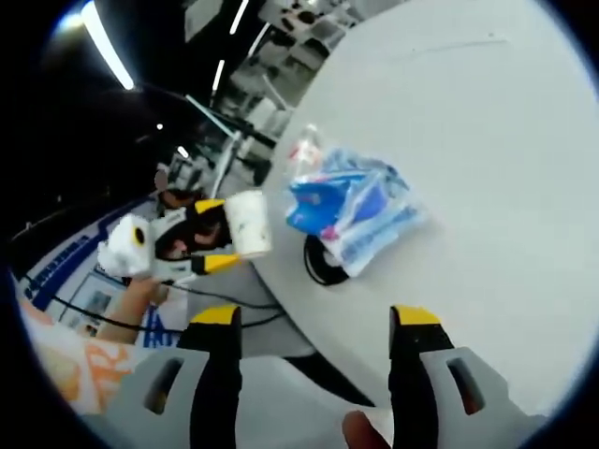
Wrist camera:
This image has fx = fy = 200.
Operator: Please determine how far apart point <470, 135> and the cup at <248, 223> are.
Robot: 11.7in
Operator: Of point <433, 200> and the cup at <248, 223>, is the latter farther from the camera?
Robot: Yep
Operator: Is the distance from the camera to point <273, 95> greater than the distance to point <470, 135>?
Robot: Yep
